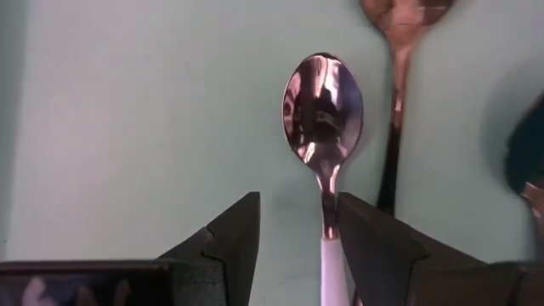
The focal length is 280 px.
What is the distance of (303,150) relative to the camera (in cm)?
10.7

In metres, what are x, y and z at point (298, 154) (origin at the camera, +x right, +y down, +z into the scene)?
(0.009, -0.001, 0.108)

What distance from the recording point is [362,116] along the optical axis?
0.336ft

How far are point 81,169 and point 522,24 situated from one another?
18.4 centimetres

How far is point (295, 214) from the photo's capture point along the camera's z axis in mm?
118

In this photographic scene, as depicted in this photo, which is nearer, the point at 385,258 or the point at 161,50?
the point at 385,258

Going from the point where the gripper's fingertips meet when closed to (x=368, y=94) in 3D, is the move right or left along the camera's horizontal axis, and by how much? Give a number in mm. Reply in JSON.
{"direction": "right", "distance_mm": 26}

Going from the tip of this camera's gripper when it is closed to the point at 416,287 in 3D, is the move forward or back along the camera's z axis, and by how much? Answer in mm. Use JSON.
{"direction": "back", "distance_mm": 53}

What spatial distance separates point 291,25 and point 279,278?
107 mm

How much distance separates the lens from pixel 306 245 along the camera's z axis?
0.120 m

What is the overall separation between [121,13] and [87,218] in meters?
0.093

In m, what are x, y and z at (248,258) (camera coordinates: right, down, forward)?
(-0.008, 0.030, 0.081)

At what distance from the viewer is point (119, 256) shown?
0.131 m

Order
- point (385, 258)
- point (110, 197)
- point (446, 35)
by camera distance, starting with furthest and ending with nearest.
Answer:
point (110, 197) > point (446, 35) > point (385, 258)

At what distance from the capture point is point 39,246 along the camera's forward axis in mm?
134

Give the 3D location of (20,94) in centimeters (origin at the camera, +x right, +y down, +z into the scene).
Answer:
(-11.1, -2.7, 11.9)

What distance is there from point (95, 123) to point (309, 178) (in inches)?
3.76

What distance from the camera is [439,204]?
0.363ft

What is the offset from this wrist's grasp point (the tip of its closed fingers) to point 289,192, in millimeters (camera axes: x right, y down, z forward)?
(-4, -4, 7)

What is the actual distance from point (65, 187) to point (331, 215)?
12.1cm

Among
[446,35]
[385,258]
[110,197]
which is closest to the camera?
[385,258]

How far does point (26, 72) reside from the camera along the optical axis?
117mm

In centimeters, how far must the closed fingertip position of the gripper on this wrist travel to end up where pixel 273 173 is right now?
1.7

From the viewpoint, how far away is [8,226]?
134 millimetres

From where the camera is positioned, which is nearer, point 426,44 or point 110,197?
point 426,44
